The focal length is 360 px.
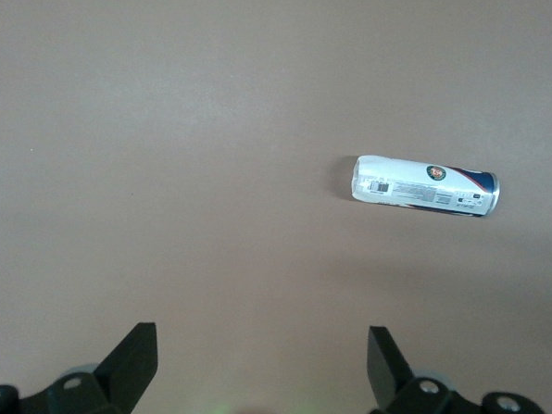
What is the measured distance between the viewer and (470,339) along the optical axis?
64.3cm

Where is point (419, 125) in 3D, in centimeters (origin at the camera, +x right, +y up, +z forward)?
(24.1, 13.7, 59.8)

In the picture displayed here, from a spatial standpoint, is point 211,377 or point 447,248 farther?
point 211,377

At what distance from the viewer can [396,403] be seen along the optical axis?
9.5 centimetres

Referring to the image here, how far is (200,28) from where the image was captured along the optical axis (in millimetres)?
601

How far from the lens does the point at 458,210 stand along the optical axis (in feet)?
1.814

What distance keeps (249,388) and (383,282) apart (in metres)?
0.330

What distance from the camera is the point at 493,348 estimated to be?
64.2cm

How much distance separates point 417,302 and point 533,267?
0.211 meters

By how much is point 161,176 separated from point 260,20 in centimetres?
31.3

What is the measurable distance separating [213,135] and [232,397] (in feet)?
1.644

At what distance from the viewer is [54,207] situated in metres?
0.665

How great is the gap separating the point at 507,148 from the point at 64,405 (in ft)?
2.248

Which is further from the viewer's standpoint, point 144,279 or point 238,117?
point 144,279

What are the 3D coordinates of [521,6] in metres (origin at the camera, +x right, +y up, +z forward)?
(0.392, 0.320, 0.561)

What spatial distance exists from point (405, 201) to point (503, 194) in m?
0.197

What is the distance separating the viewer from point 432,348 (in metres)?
0.650

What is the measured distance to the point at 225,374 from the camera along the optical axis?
0.689 m

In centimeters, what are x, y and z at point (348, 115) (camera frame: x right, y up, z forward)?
(12.3, 15.5, 60.4)

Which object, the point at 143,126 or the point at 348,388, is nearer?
the point at 143,126

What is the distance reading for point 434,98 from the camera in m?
0.590
